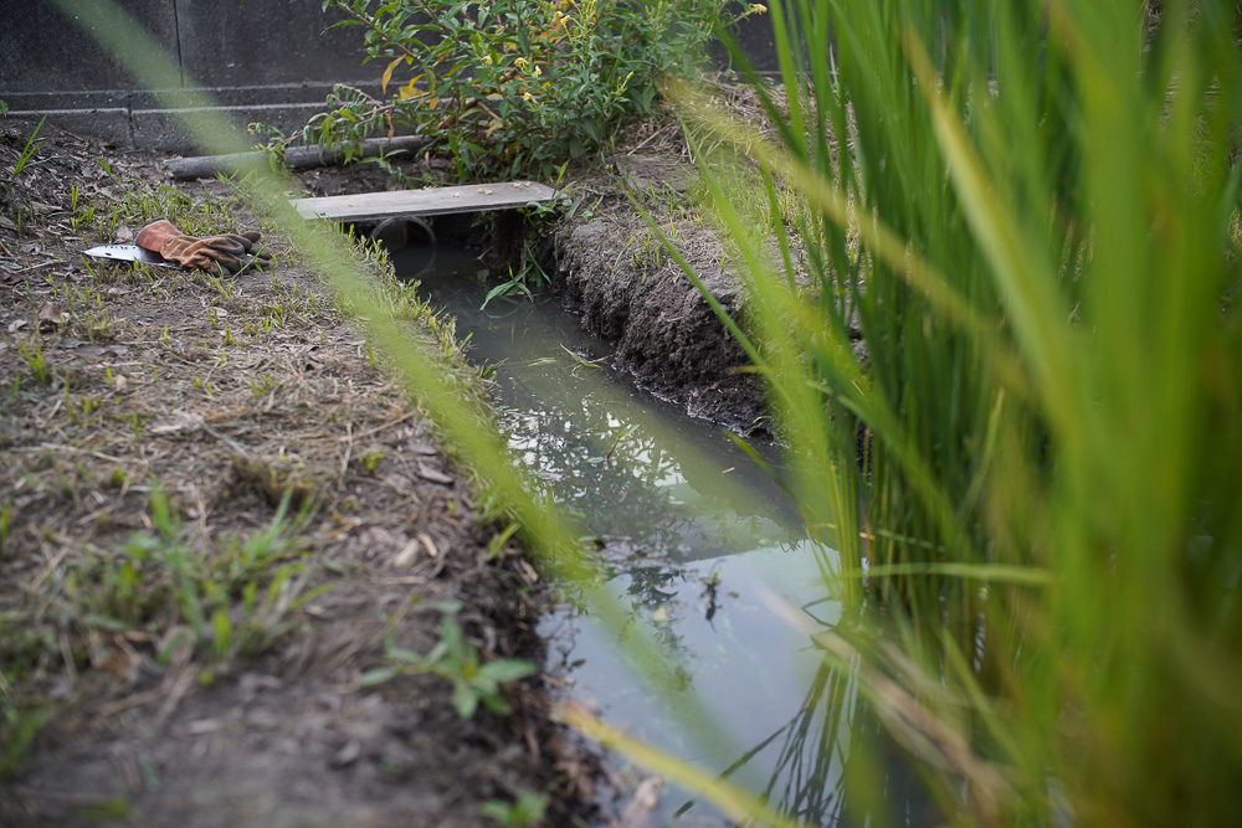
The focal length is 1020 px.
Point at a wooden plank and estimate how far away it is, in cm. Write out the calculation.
Pixel: (425, 201)
Edge pixels: (298, 209), (554, 191)
Size in pixels = sqrt((554 - 298)^2 + (209 - 191)^2) = 257 px
Physical size ≈ 54.3 cm
Distance = focal length * physical size / size in pixels = 1020 * 54.3 / 257 = 215.5 cm
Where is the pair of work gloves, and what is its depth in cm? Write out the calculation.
Pixel: (205, 248)
Edge pixels: (137, 237), (271, 260)
Size in pixels = sqrt((271 - 137)^2 + (260 - 237)^2) = 136 px
Physical size ≈ 22.3 cm
Distance = focal length * physical size / size in pixels = 1020 * 22.3 / 136 = 167.2 cm
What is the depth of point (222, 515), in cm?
101.9
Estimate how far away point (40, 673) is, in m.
0.856
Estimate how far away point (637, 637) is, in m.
1.108
